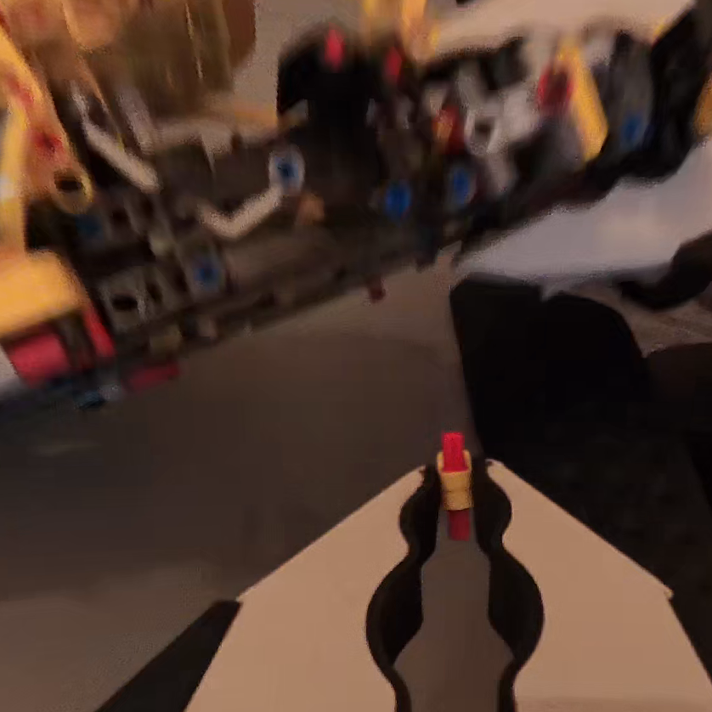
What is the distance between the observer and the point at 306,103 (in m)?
0.170

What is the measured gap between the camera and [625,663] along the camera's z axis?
2.89 inches

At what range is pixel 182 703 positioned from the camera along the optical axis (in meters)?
0.075

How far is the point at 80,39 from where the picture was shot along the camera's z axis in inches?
6.56

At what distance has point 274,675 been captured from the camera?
0.256ft

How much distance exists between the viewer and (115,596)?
20.2 cm

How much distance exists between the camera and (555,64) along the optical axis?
169 mm
